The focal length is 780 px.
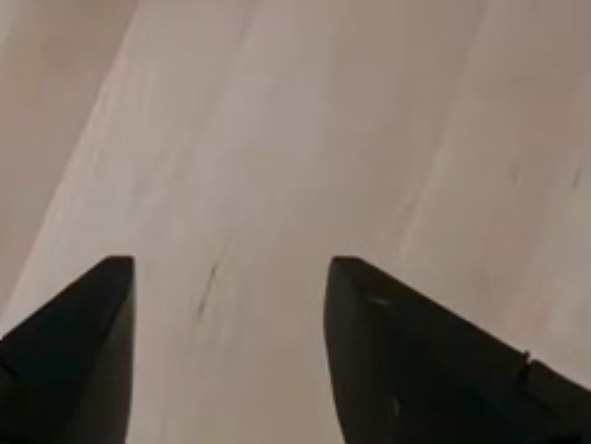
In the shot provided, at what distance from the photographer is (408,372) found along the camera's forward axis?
0.08 metres

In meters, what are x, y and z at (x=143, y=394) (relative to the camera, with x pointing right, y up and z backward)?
(-0.062, -0.070, -0.315)

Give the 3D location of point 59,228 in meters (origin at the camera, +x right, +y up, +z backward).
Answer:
(-0.099, -0.003, -0.317)

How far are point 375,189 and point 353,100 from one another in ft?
0.13

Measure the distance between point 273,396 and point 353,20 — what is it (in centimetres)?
16.2

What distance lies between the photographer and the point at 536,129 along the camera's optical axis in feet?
1.14

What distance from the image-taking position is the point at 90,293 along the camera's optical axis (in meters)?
0.09

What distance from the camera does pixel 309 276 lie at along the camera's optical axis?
328 mm

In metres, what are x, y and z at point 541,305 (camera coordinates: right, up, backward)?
(0.097, -0.033, -0.339)

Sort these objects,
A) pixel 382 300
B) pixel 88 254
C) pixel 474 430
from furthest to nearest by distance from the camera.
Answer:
pixel 88 254 → pixel 382 300 → pixel 474 430

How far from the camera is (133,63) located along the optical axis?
327 mm

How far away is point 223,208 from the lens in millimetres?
326

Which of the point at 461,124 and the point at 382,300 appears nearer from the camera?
the point at 382,300

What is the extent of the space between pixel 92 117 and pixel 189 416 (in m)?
0.13

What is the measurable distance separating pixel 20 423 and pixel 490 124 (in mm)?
307

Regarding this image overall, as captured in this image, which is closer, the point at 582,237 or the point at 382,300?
the point at 382,300

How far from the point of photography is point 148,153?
1.065 ft

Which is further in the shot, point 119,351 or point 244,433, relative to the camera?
point 244,433

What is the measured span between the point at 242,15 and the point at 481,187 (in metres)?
0.12

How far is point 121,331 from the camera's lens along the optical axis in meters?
0.09

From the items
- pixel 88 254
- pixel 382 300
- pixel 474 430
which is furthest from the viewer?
pixel 88 254

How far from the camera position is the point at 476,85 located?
34.5 cm

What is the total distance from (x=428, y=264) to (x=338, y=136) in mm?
64
